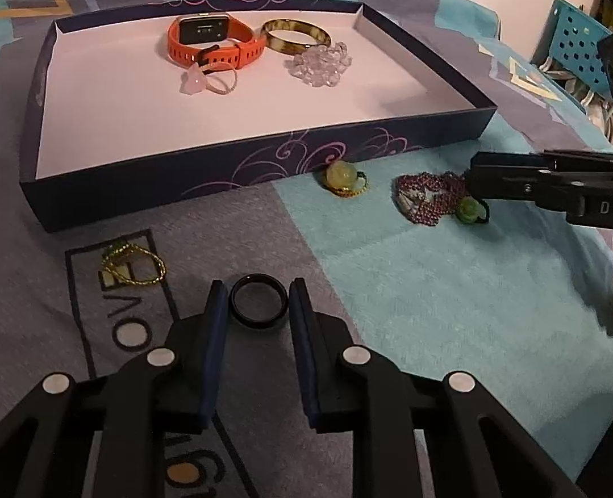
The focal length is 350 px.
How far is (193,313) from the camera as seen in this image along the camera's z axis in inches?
4.89

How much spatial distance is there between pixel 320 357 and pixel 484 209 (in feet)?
0.514

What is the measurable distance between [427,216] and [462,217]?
24 millimetres

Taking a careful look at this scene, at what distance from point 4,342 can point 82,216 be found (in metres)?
0.064

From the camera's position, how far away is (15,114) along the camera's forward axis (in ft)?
0.483

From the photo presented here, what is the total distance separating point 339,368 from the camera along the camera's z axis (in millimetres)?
81

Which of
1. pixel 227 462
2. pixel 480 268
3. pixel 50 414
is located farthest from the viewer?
pixel 480 268

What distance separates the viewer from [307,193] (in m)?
0.170

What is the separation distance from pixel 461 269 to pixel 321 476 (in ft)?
0.387

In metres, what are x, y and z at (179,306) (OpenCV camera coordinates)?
(-0.047, 0.022, 0.124)

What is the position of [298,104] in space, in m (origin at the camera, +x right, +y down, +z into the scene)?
(-0.003, -0.090, 0.207)

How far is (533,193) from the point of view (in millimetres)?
158

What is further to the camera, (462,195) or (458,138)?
(458,138)

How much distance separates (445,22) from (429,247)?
1.653 feet

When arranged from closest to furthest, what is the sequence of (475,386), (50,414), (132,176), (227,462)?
1. (50,414)
2. (475,386)
3. (227,462)
4. (132,176)

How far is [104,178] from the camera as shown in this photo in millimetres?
114

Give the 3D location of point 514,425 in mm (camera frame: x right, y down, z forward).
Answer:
(46, 40, 59)

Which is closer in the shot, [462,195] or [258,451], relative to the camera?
[258,451]

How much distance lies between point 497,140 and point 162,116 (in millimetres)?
255

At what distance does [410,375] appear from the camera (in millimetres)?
83

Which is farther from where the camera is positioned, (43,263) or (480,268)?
(480,268)

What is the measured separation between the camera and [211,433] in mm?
102

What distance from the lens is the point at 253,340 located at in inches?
4.91
